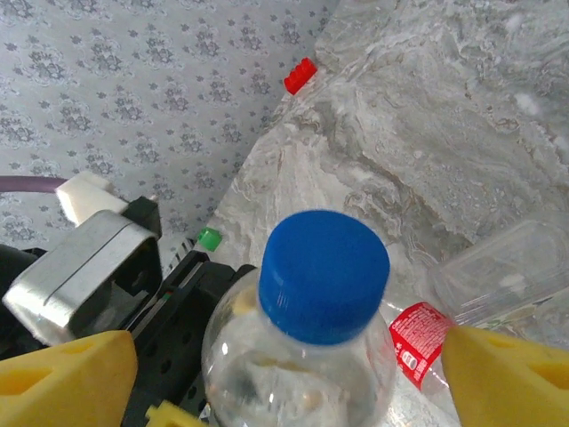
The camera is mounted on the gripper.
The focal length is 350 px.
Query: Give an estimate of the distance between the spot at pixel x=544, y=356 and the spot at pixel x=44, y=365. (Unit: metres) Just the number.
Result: 0.104
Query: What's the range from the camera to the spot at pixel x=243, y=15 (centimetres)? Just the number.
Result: 63.7
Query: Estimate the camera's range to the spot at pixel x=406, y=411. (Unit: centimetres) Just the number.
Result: 32.1
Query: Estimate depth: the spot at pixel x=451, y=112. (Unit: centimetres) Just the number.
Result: 39.8
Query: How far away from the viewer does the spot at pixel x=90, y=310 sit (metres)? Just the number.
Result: 0.112
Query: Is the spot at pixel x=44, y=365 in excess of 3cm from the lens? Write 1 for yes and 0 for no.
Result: 1
